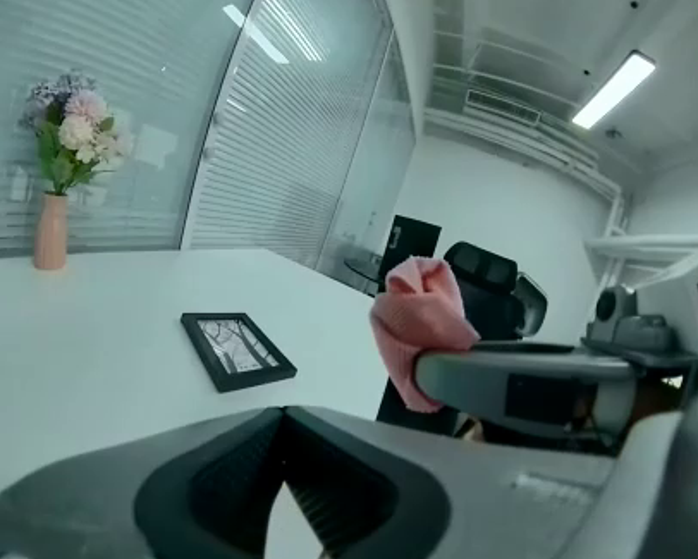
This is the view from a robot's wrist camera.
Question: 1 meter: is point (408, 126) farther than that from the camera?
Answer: Yes

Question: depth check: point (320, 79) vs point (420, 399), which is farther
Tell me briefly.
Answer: Looking at point (320, 79) and point (420, 399), the one further back is point (320, 79).

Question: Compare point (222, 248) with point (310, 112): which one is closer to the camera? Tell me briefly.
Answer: Weighing point (222, 248) against point (310, 112) for camera distance, the nearer is point (222, 248).

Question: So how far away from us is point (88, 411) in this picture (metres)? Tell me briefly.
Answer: The distance from the camera to point (88, 411) is 0.133 meters.

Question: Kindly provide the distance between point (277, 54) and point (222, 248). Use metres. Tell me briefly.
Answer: The distance separating point (277, 54) and point (222, 248) is roughly 0.620 meters.

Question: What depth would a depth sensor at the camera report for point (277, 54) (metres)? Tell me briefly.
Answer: The distance between the lens and point (277, 54) is 0.588 meters.

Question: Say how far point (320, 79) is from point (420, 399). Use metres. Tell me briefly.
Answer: Point (420, 399) lies at a distance from point (320, 79) of about 1.065 meters.

